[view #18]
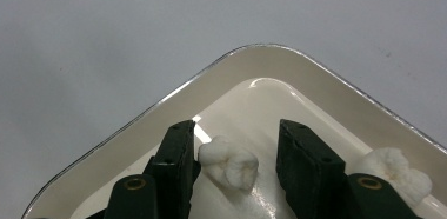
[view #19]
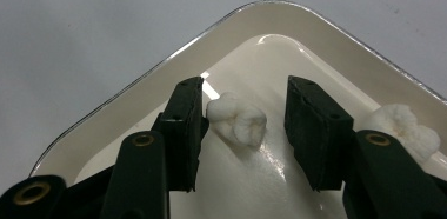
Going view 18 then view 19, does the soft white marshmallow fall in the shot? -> no
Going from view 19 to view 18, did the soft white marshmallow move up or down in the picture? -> down
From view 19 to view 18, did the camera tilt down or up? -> up
